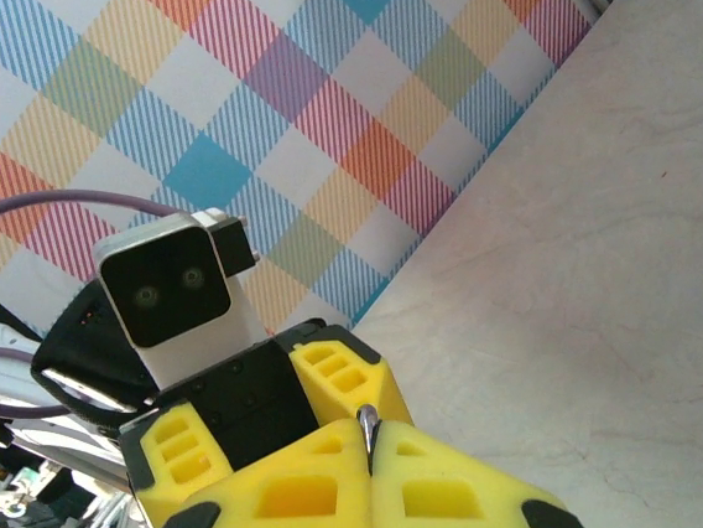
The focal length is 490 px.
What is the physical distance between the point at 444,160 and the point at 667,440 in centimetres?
54.0

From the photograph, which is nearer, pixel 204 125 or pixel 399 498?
pixel 399 498

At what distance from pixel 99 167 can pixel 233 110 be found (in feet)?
0.62

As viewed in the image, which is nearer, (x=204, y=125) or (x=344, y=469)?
(x=344, y=469)

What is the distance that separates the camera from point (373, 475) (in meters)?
0.07

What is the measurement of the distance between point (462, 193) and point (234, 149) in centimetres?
33.4

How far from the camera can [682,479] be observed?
27.7cm

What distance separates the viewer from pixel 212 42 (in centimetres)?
63.8

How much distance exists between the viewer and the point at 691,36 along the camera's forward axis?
0.52 meters

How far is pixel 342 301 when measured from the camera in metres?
0.77

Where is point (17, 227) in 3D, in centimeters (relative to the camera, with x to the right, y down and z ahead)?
(-42.9, -4.7, 63.0)

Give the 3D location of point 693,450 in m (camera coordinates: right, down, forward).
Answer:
(0.203, 0.111, 0.281)

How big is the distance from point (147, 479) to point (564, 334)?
0.36 meters

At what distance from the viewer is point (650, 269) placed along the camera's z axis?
0.38 metres

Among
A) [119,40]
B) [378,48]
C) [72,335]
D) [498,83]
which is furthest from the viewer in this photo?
[498,83]

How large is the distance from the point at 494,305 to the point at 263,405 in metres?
0.36

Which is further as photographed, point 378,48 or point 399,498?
point 378,48

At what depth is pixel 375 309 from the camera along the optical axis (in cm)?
71.3

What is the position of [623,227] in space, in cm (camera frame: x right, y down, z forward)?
(24.5, -3.3, 43.0)

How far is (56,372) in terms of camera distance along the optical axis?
24.0 centimetres

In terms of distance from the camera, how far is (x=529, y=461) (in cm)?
36.2

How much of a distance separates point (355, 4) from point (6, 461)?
119.1cm

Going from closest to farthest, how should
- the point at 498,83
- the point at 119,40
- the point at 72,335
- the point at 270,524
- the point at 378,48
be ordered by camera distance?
the point at 270,524, the point at 72,335, the point at 119,40, the point at 378,48, the point at 498,83
